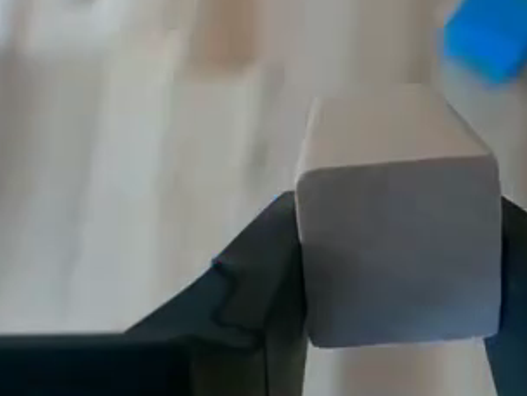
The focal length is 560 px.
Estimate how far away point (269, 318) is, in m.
0.065
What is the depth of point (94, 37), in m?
0.294
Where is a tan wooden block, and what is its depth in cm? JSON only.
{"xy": [397, 214], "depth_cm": 8.2}
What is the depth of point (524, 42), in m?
0.213
